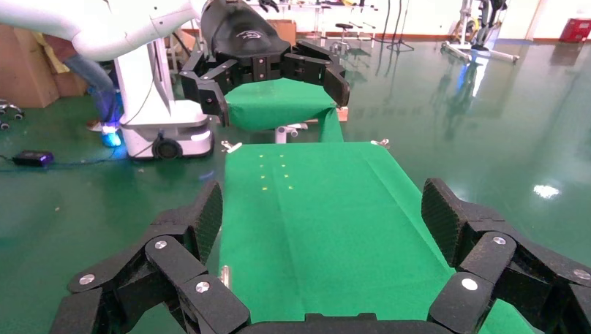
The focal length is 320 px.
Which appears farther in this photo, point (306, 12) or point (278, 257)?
point (306, 12)

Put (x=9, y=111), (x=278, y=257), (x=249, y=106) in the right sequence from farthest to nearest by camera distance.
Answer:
1. (x=9, y=111)
2. (x=249, y=106)
3. (x=278, y=257)

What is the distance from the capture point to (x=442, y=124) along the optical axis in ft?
7.527

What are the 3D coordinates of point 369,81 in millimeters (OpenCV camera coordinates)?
(717, -825, 3066)

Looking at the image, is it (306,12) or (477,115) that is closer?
(477,115)

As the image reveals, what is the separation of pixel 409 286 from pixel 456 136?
1839 mm

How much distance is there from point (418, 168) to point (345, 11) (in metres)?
2.858

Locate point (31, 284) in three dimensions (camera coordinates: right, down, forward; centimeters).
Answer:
(-90.2, 40.3, 109.8)

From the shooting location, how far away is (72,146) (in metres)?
1.875

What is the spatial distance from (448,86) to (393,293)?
9.275 feet

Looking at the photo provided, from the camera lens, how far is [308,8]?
373.3cm

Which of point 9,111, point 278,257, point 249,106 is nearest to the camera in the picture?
point 278,257

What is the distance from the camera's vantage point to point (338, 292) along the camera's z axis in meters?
0.593

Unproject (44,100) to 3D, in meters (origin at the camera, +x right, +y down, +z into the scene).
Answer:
(-1.741, -0.462, 2.241)

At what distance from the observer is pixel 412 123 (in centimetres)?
232.8

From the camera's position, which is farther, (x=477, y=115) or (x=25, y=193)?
(x=477, y=115)

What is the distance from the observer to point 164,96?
5.632 feet

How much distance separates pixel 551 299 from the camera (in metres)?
0.089

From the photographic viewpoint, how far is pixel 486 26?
12.408ft

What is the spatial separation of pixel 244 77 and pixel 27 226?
4.962 ft

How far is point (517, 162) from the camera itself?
1.872 m

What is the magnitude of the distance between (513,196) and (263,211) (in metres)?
1.451

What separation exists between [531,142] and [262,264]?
221.1cm
